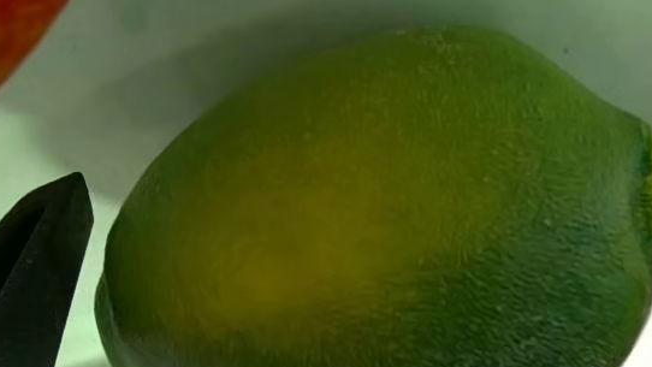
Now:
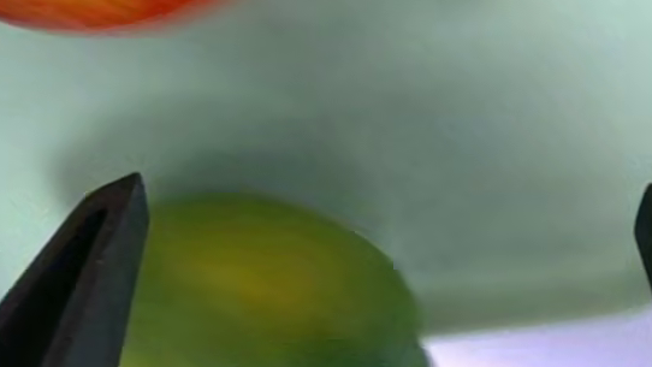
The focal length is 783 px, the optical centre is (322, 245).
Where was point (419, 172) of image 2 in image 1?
hidden
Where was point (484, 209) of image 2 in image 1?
hidden
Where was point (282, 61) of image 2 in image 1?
out of view
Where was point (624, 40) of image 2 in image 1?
out of view
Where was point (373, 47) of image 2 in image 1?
out of view
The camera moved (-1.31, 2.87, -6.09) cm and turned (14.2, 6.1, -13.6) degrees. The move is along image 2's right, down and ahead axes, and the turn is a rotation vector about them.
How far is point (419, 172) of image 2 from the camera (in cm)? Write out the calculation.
Match in image 1: hidden, so can't triangulate
Estimated depth: about 19.6 cm
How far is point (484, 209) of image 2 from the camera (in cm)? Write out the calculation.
Match in image 1: hidden, so can't triangulate
Estimated depth: about 20.2 cm
